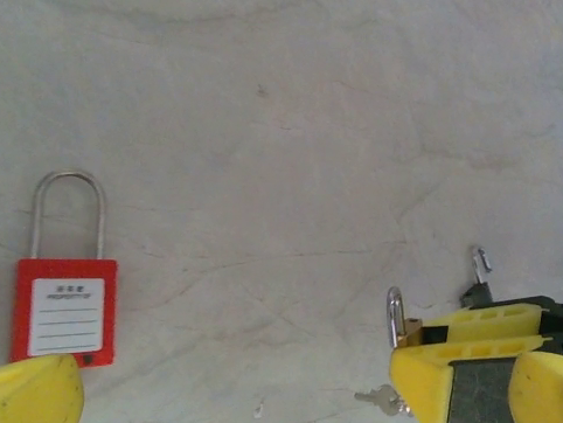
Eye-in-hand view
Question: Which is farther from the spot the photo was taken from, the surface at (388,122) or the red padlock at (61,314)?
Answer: surface at (388,122)

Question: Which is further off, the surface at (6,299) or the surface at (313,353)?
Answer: surface at (313,353)

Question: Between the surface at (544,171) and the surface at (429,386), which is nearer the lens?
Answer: surface at (429,386)

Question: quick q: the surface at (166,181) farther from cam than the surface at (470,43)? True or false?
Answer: false

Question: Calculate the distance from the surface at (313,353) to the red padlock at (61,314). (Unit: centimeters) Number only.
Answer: 15.0

